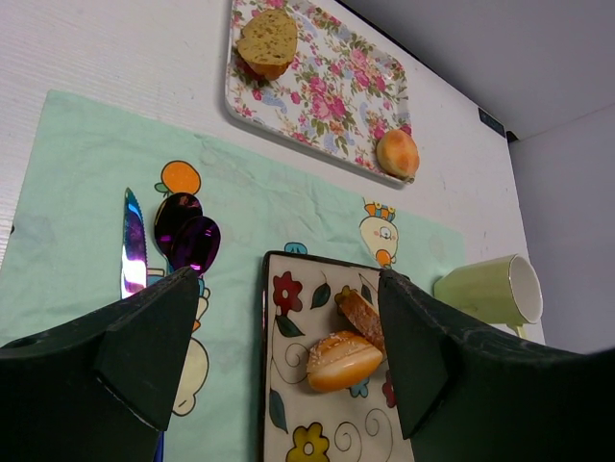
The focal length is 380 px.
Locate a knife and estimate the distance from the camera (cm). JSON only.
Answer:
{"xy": [133, 245], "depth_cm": 29.5}

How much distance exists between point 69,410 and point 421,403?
0.078 meters

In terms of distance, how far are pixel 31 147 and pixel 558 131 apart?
936 mm

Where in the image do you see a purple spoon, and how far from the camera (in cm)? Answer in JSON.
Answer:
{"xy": [187, 232], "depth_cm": 30.3}

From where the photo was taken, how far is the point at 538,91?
2.399 feet

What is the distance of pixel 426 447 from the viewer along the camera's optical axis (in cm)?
9.2

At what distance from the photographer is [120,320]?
9.0 cm

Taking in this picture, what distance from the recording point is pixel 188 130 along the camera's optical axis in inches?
13.82

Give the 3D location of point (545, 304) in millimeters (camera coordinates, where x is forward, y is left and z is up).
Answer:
(756, -496, -142)

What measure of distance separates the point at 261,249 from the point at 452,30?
1.746 ft

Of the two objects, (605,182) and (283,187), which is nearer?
(283,187)

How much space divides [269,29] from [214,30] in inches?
2.32

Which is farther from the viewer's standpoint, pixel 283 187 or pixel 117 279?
pixel 283 187

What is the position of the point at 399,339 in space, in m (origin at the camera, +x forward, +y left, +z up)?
(0.116, -0.030, -0.032)

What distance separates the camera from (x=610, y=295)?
0.676m

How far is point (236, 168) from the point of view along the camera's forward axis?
373 millimetres

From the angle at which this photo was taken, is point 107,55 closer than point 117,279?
No

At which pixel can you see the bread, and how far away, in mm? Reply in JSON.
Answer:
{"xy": [364, 316], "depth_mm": 349}

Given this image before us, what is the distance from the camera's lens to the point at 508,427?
2.35 inches

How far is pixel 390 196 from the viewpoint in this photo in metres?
0.515
